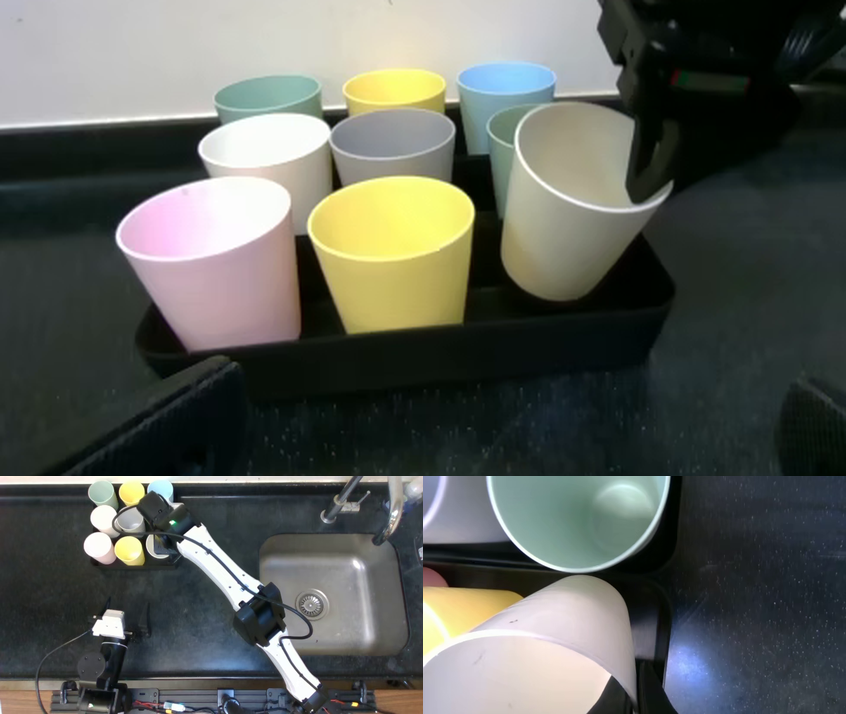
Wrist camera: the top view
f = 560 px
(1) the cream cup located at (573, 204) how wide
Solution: 0.069 m.
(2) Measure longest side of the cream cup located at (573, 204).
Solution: 0.100 m.
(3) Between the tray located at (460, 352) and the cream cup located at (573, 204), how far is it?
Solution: 0.090 m.
